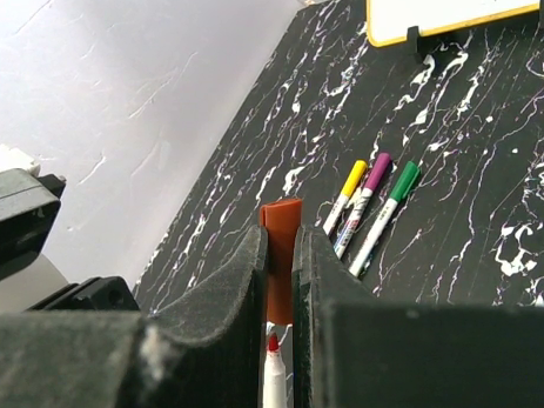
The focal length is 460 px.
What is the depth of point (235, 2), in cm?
82.3
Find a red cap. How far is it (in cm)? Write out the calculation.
Position in the image: (280, 248)
Edge pixels: (280, 200), (280, 325)
Size in the image = 325 − 200 = 125 px
Actual size ≈ 4.1 cm
Distance = focal length × actual size ÷ size in the image = 460 × 4.1 ÷ 125 = 15.1 cm
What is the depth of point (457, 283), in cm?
35.3
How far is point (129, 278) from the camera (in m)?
0.76
